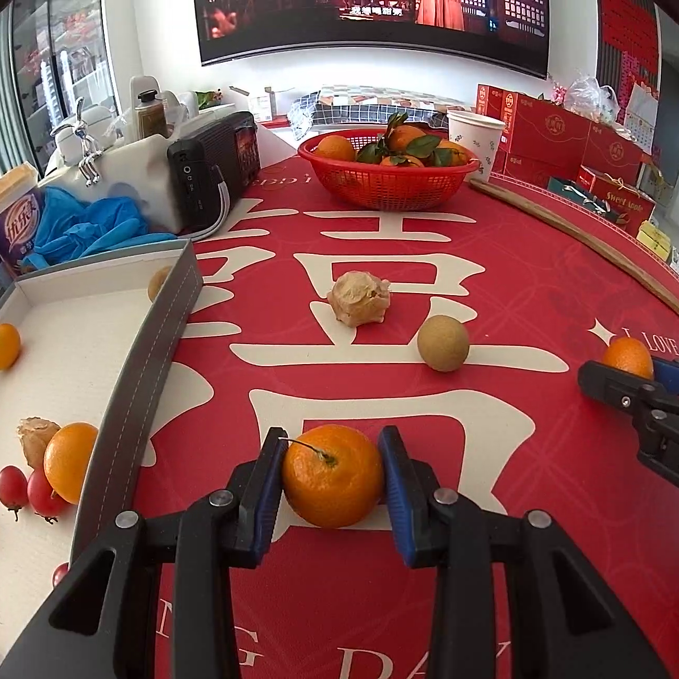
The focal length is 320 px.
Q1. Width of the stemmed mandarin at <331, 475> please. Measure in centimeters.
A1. 3.2 cm

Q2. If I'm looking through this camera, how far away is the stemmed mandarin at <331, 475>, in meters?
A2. 0.091 m

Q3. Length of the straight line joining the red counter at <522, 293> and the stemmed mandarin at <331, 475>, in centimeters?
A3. 17.8 cm

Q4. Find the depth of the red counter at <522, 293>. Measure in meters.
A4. 0.186 m

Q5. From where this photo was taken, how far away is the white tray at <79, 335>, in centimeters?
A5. 17.5 cm

